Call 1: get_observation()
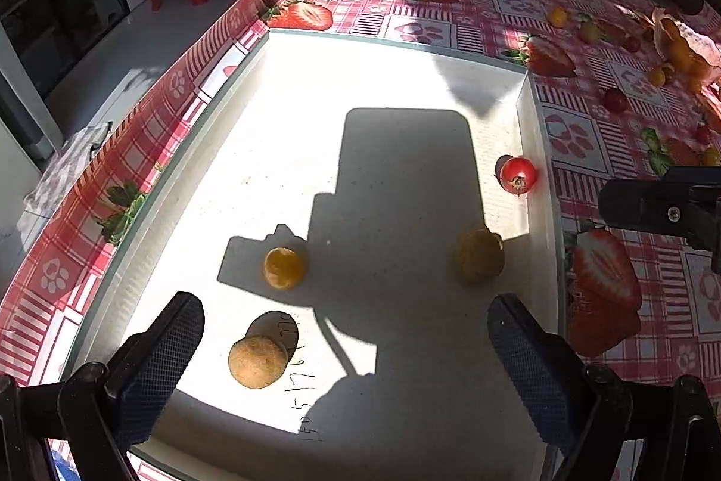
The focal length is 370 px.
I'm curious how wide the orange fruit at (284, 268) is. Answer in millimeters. A gripper closing on the orange fruit at (284, 268) needs an opening of about 21 millimeters.
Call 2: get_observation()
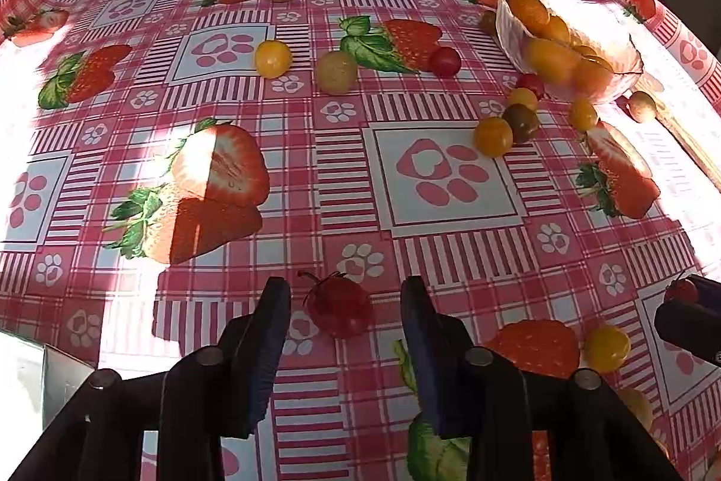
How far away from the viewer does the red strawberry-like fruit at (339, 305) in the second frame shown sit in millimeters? The red strawberry-like fruit at (339, 305) in the second frame shown is at a depth of 129 millimeters.
